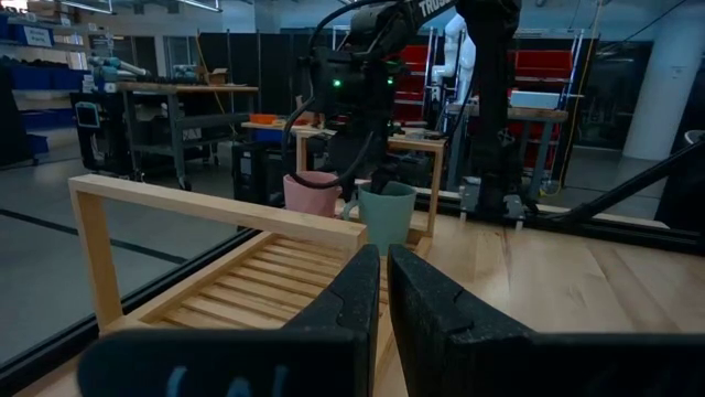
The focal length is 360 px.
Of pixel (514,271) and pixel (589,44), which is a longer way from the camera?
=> pixel (589,44)
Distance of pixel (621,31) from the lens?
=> approx. 3.87 meters
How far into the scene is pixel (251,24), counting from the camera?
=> approx. 4.22 meters
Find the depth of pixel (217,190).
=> approx. 3.43 meters
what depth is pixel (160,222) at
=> approx. 2.60 meters
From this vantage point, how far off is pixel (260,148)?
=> approx. 3.08 meters
